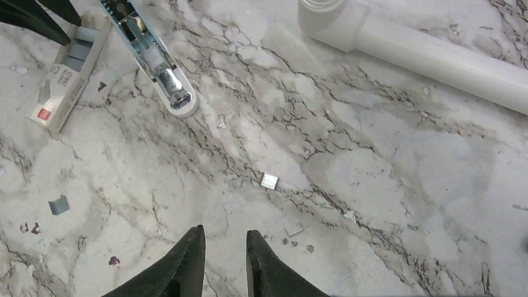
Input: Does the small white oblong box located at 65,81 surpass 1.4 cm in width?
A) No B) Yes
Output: B) Yes
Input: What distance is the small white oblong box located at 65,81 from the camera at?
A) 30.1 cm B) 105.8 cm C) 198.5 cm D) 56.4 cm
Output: A) 30.1 cm
